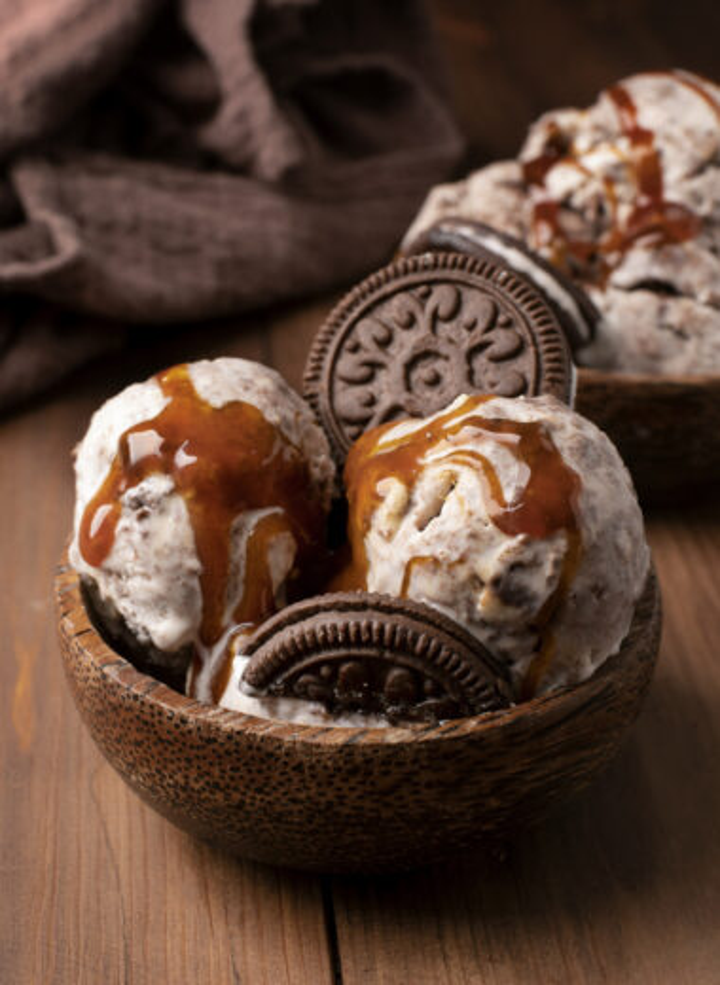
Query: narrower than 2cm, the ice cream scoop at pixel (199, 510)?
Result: Nope
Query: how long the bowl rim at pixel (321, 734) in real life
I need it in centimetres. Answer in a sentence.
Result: The estimated length of the bowl rim at pixel (321, 734) is 9.7cm.
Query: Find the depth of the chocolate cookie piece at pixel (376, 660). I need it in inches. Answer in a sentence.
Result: The range from the camera to the chocolate cookie piece at pixel (376, 660) is 12.2in.
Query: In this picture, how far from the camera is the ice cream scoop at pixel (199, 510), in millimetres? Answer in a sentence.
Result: The distance from the camera to the ice cream scoop at pixel (199, 510) is 330mm.
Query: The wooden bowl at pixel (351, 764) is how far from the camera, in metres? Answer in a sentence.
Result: From where the picture was taken, the wooden bowl at pixel (351, 764) is about 0.305m away.
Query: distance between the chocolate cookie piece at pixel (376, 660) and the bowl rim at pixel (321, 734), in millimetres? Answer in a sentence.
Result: The distance from the chocolate cookie piece at pixel (376, 660) to the bowl rim at pixel (321, 734) is 15mm.
